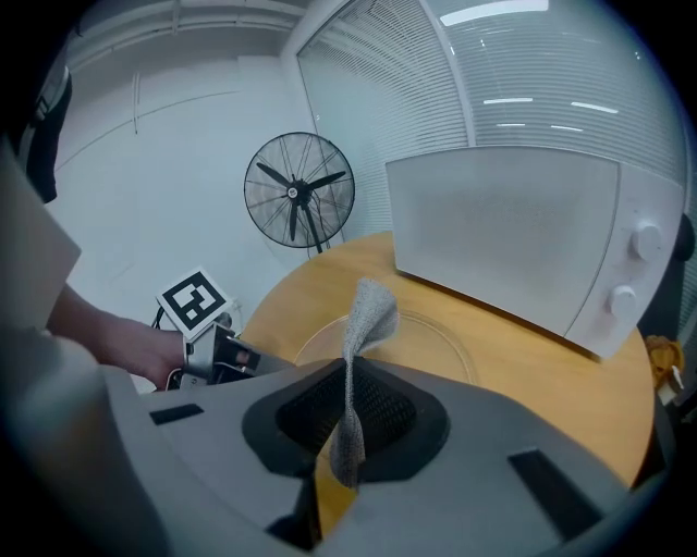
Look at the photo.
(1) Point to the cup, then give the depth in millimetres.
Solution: No cup visible
(2) Can you see the soft grey cloth?
Solution: Yes
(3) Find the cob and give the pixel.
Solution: No cob in this image
